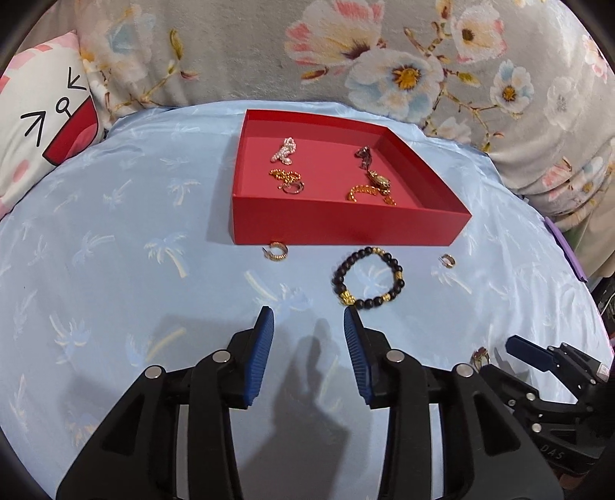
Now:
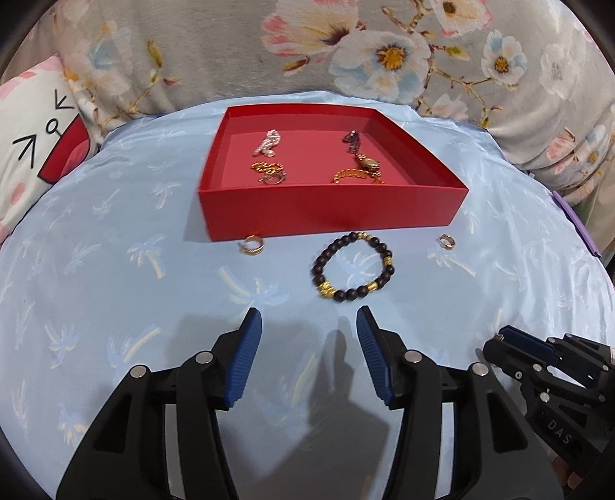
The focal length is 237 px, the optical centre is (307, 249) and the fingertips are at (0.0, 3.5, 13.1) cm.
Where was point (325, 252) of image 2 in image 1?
[345, 263]
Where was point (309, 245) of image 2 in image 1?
[329, 256]
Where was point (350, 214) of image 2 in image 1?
[365, 230]
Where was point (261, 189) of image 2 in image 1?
[287, 200]
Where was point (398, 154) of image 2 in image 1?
[406, 175]
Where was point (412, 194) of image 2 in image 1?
[420, 216]
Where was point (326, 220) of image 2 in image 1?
[344, 233]
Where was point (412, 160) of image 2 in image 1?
[419, 182]
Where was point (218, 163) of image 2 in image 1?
[241, 166]
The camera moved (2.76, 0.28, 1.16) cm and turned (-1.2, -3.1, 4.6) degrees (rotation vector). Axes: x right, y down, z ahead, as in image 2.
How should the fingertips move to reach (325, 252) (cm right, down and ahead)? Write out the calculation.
Same point in image 1: (345, 263)
Lens distortion: small
Without the rotation = (345, 263) rotated by (1.2, 3.1, -4.6) degrees = (359, 255)
Parallax in x = 359 - 325 = 34 px
Pixels from centre = 359 - 307 = 52 px
Depth = (focal length * move right - pixels from centre * move ahead) / parallax = (237 * 2.76 - 52 * 1.16) / 34 = (654.12 - 60.32) / 34 = 593.8 / 34 = 17.5 cm
Right of the camera = (x - centre x) * depth / focal length = (325 - 307) * 17.5 / 237 = 1.3 cm
Down from the camera = (y - centre y) * depth / focal length = (252 - 249) * 17.5 / 237 = 0.2 cm
From the fingertips = (right, down, depth) - fingertips = (1.3, 0.2, 17.5) - (0.0, 3.5, 13.1) = (1.3, -3.3, 4.4) cm
Would the fingertips close on that exact spot? no
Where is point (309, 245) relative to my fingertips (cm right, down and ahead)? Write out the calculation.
Same point in image 1: (329, 256)
Lens distortion: small
Without the rotation = (329, 256) rotated by (1.2, 3.1, -4.6) degrees = (342, 249)
Parallax in x = 342 - 309 = 33 px
Pixels from centre = 342 - 307 = 35 px
Depth = (focal length * move right - pixels from centre * move ahead) / parallax = (237 * 2.76 - 35 * 1.16) / 33 = (654.12 - 40.6) / 33 = 613.52 / 33 = 18.6 cm
Right of the camera = (x - centre x) * depth / focal length = (309 - 307) * 18.6 / 237 = 0.2 cm
Down from the camera = (y - centre y) * depth / focal length = (245 - 249) * 18.6 / 237 = -0.3 cm
From the fingertips = (right, down, depth) - fingertips = (0.2, -0.3, 18.6) - (0.0, 3.5, 13.1) = (0.2, -3.8, 5.5) cm
Would the fingertips close on that exact spot? no
